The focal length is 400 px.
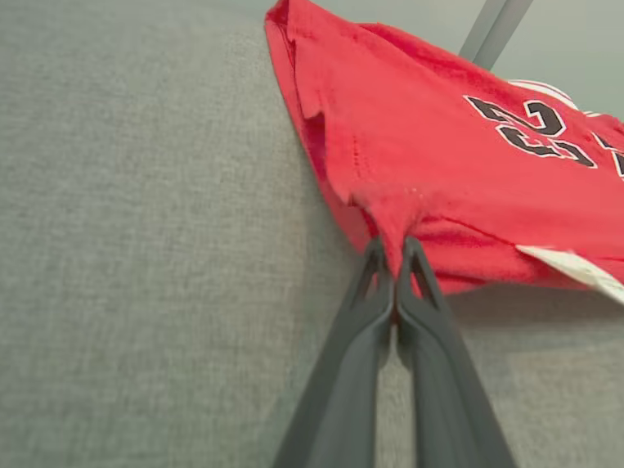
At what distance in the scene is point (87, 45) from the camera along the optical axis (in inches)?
8.40

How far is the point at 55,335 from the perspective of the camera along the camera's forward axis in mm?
121

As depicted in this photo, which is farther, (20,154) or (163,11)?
(163,11)

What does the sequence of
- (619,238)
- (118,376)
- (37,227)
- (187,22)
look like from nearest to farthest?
(118,376) < (37,227) < (619,238) < (187,22)

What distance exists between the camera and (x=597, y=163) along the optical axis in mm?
250

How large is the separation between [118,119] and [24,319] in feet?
0.309

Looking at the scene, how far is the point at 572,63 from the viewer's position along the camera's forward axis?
0.611 m

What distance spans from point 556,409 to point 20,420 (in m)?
0.168

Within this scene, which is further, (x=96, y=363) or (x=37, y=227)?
(x=37, y=227)

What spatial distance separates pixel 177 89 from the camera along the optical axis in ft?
0.673

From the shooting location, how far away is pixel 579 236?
0.549 ft

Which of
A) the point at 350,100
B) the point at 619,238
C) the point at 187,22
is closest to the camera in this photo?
the point at 619,238

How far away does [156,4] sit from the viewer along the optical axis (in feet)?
0.867

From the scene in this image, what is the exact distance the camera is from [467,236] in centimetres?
14.4

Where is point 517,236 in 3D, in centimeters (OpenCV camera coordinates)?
(8.6, 0.1, 15.5)

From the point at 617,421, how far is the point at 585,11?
0.667m

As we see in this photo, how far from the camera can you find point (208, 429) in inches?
4.48

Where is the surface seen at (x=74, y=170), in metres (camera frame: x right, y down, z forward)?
(-0.086, -0.023, 0.159)

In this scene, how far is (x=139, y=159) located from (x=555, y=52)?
69.9 centimetres

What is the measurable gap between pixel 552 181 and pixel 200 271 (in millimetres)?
192

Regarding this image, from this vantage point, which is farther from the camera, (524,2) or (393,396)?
(524,2)

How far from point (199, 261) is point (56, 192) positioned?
5.6 centimetres

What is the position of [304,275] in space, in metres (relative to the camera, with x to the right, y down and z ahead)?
(-0.002, 0.015, 0.151)
